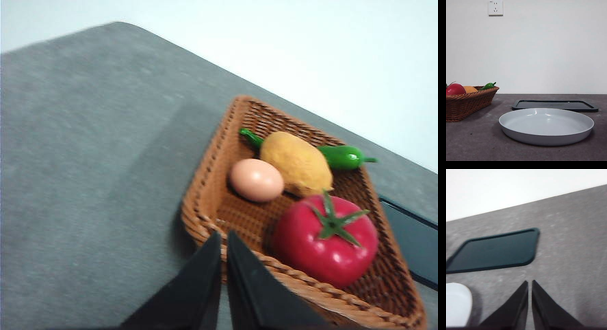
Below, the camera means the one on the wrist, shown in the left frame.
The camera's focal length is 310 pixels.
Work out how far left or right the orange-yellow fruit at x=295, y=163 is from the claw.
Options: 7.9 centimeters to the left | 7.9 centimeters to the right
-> 7.9 centimeters to the right
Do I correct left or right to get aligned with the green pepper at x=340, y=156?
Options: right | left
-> right
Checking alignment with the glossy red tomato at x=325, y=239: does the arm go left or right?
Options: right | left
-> right
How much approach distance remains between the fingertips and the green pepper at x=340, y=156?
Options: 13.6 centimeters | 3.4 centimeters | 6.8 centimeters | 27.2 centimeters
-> 27.2 centimeters
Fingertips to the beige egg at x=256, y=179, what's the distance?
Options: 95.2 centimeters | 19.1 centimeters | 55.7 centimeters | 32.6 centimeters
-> 19.1 centimeters
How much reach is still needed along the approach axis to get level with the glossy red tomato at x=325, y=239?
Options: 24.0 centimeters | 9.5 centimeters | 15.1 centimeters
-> 9.5 centimeters
